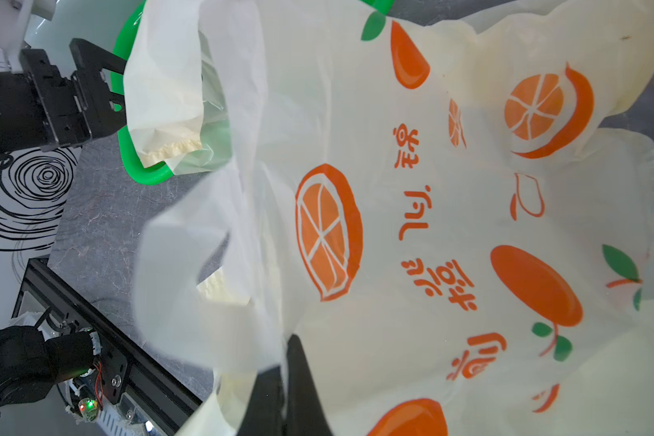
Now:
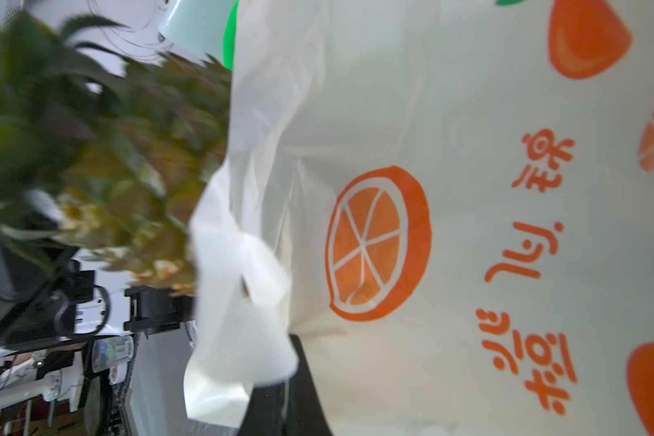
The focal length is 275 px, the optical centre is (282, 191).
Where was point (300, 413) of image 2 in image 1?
on the gripper
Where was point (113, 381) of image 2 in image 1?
out of view
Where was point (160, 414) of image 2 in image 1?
out of view
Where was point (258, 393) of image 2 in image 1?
on the gripper
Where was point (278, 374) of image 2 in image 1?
moved
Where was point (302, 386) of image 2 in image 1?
on the gripper
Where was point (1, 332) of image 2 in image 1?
moved
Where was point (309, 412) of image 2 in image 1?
on the gripper
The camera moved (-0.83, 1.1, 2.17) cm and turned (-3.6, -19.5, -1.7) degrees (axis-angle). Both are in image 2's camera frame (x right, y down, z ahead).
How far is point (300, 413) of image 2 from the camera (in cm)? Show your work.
In image 1: it moves with the camera, so can't triangulate
Depth ≈ 6.2 cm
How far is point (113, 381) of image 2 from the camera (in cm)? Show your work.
In image 1: out of view, so can't triangulate
Depth ≈ 85.9 cm
